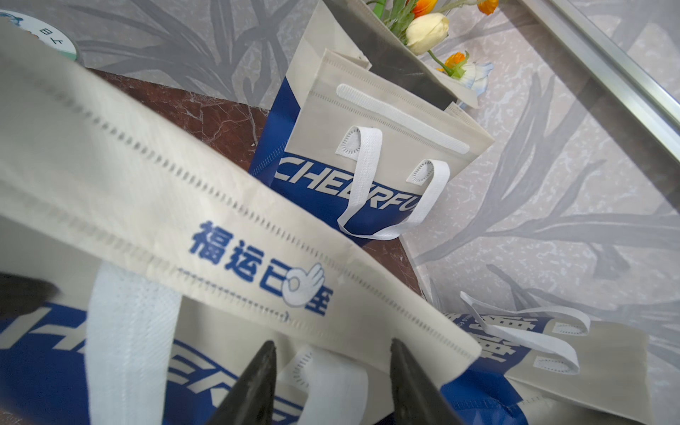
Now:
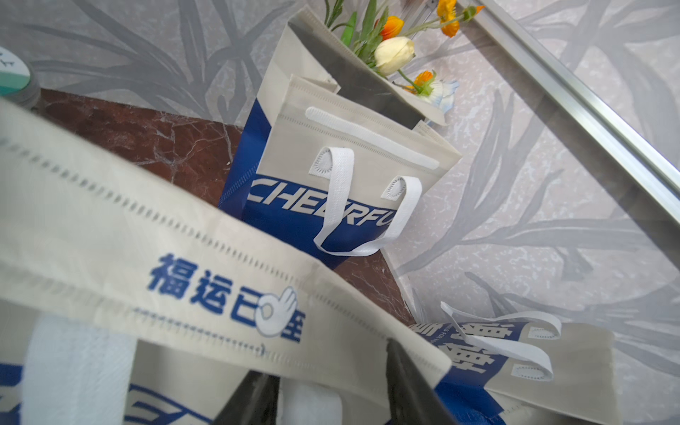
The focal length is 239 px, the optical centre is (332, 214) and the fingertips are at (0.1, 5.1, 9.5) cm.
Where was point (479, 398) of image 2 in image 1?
[498, 386]
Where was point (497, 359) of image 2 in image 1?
[519, 350]
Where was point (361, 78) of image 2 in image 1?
[393, 56]
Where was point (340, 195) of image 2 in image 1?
[366, 176]
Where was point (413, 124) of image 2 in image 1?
[445, 105]
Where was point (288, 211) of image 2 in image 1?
[313, 191]
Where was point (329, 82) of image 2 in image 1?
[361, 59]
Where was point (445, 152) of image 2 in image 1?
[477, 136]
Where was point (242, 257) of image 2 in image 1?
[275, 230]
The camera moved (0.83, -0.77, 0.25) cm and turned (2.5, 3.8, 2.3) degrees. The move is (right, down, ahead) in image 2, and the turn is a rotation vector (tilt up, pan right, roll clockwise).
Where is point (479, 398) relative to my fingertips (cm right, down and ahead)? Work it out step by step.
Same point in image 1: (498, 386)
Lens distortion: small
With the camera's turn undone = (498, 386) rotated by (-2.5, -3.8, -2.3) degrees = (487, 388)
Shift in y = 388 - 398 = -10 px
Pixels from centre = 388 - 214 = 174 px
Depth = (focal length * move down - pixels from centre * move ahead) / shift = (239 * (-0.77) - 174 * 0.25) / (-10) = (-184.03 - 43.5) / (-10) = -227.53 / (-10) = 22.8 cm
Right of the camera: about 14.2 cm
Down from the camera: about 16.5 cm
From the fingertips = (right, down, depth) - fingertips = (14.2, 16.5, 22.8) - (0.1, 5.1, 9.5) = (14.1, 11.4, 13.3) cm
Between the fingers? no
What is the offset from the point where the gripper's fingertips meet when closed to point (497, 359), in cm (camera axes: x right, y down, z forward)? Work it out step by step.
Same point in image 1: (519, 350)
Lens distortion: small
With the camera's turn undone = (519, 350) rotated by (-2.5, -3.8, -2.3) degrees = (504, 350)
Shift in y = 350 - 359 = -9 px, too small to triangulate
Depth: about 25.4 cm
Right of the camera: about 17.7 cm
Down from the camera: about 14.5 cm
From the fingertips = (right, down, depth) - fingertips = (17.7, 14.5, 25.4) - (0.1, 5.1, 9.5) = (17.6, 9.4, 15.9) cm
Between the fingers? no
